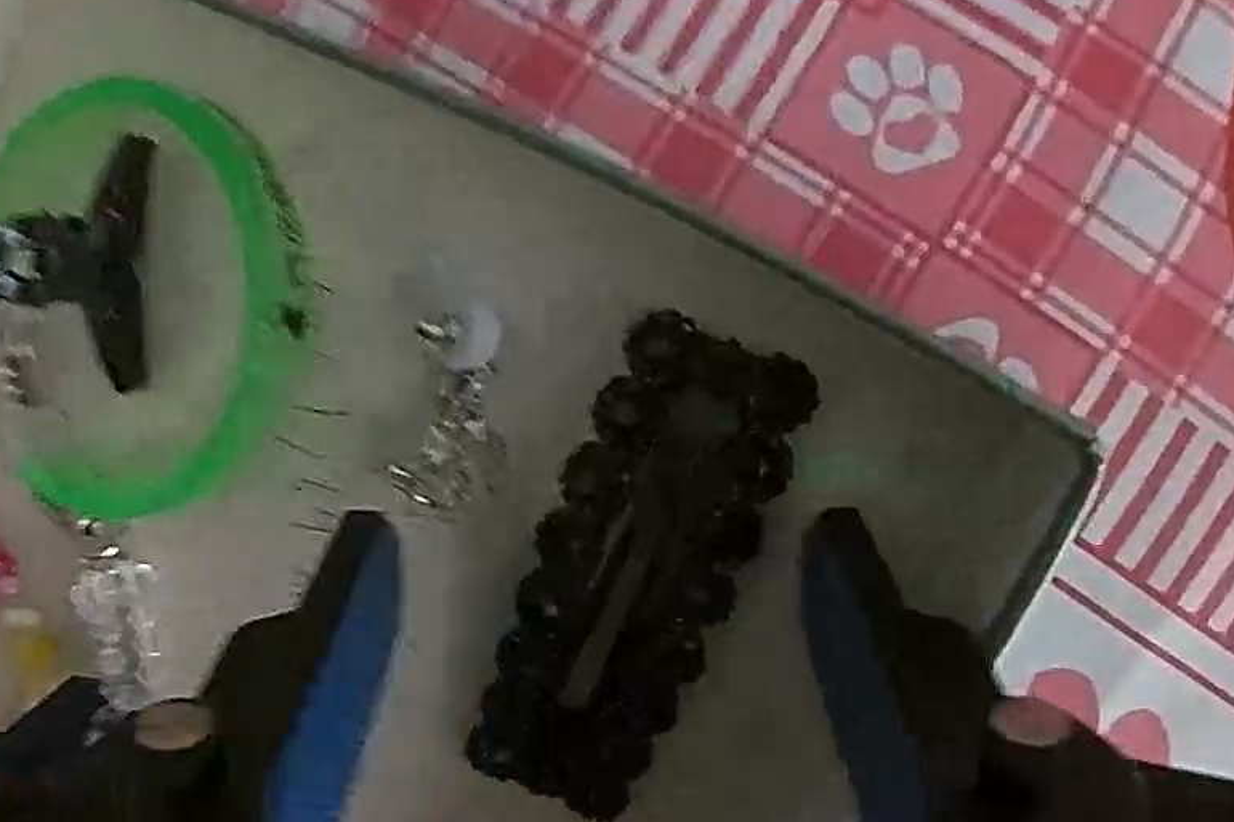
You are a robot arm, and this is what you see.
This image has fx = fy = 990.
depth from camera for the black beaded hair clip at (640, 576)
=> 0.138m
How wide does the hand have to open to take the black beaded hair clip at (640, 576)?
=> 0.032m
